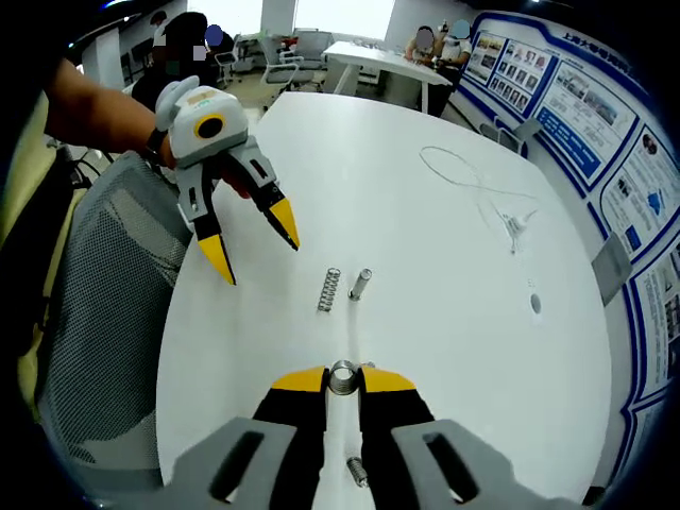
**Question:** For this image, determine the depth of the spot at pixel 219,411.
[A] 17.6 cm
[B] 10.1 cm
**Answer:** [A] 17.6 cm

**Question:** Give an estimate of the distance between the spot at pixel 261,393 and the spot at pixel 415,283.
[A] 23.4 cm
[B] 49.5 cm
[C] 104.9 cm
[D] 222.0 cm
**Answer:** [A] 23.4 cm

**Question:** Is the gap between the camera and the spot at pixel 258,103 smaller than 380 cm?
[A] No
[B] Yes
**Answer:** [B] Yes

